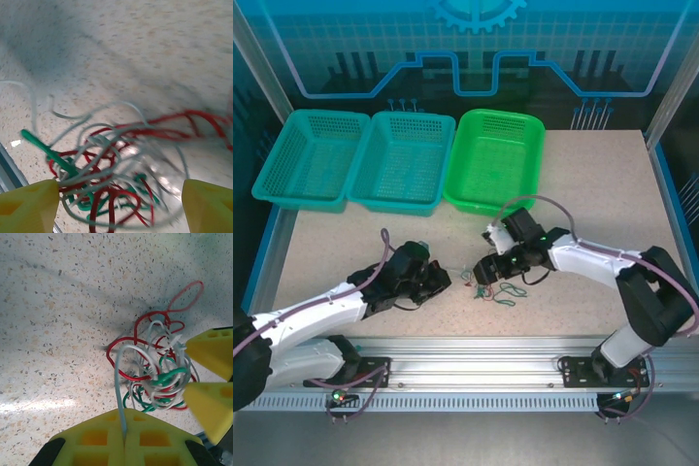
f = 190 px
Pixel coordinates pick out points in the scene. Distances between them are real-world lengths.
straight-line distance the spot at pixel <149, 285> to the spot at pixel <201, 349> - 8.5 cm
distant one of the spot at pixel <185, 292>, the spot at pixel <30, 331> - the spot at pixel <185, 292>
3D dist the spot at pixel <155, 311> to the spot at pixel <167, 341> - 4.3 cm
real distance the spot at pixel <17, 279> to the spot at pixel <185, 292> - 19.8 cm
